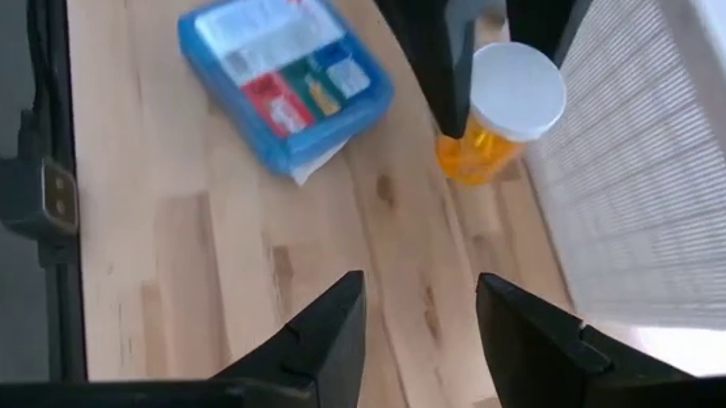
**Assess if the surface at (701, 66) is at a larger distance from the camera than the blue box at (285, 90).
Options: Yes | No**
No

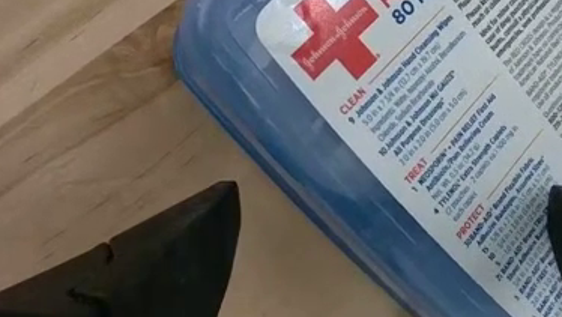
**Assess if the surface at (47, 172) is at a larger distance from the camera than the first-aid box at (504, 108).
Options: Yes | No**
Yes

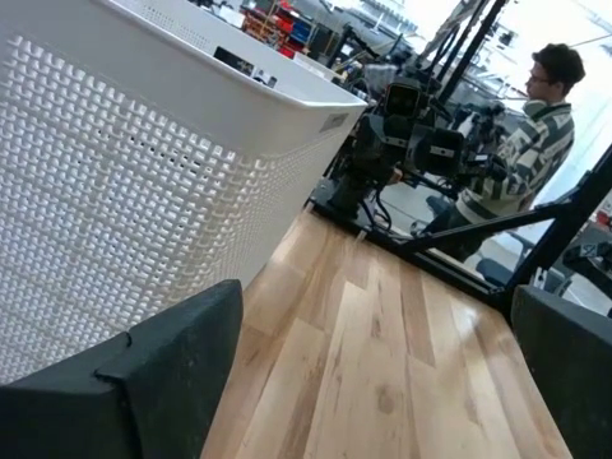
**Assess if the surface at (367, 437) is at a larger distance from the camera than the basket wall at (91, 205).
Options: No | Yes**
Yes

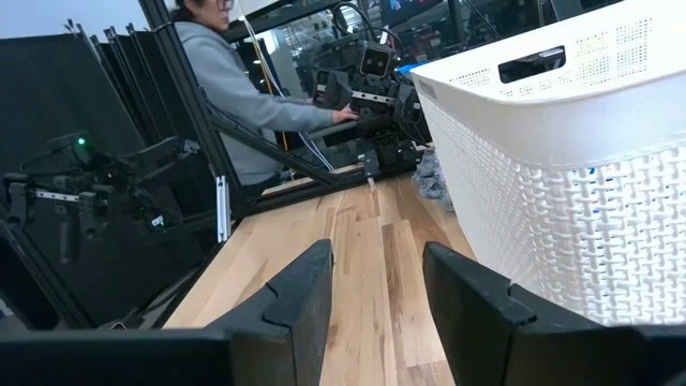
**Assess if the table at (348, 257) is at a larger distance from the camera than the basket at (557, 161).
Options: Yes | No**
Yes

